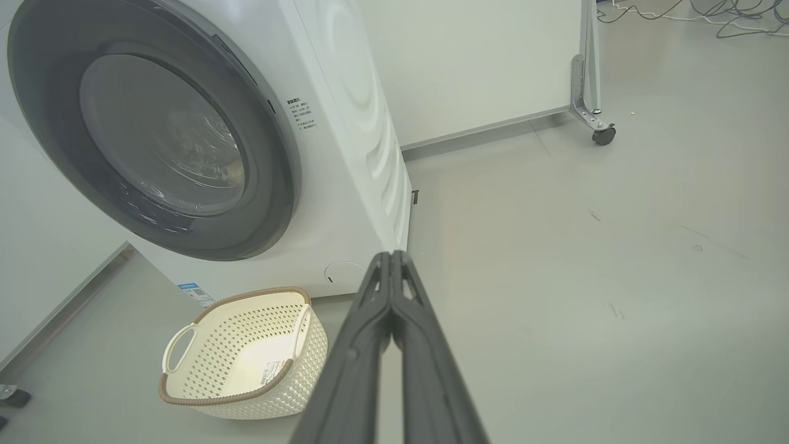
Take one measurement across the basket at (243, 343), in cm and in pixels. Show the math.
Real size ≈ 24.9 cm
Edge pixels: (243, 294), (243, 419)
Apparent size = 419 - 294 = 125 px
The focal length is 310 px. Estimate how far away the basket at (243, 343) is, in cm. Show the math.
Depth = focal length × real size / apparent size = 310 × 24.9 / 125 = 61.8 cm
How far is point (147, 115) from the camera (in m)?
0.53
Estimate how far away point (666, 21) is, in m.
1.60
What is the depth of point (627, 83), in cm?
119.0
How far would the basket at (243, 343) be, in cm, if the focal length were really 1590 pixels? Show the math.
Depth = focal length × real size / apparent size = 1590 × 24.9 / 125 = 316.7 cm
